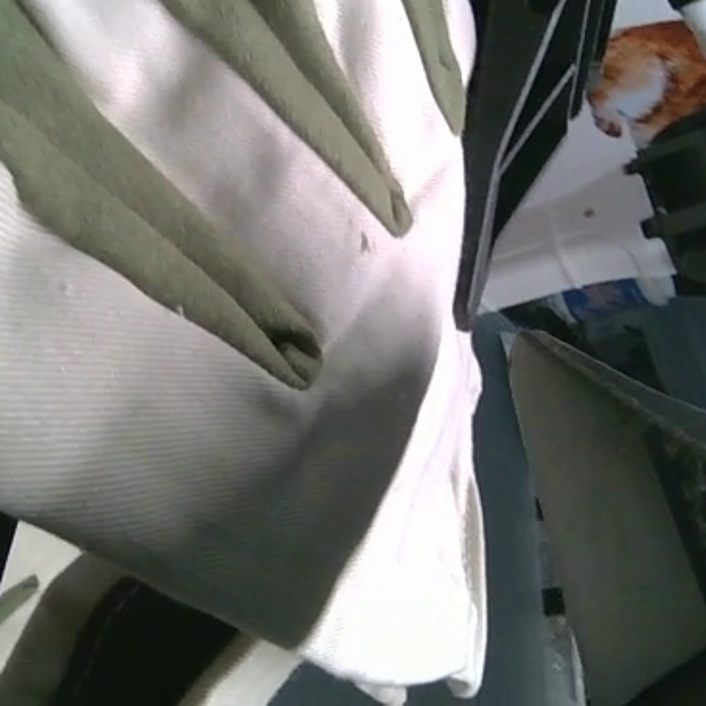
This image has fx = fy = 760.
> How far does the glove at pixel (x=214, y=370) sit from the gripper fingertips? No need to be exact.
6 cm
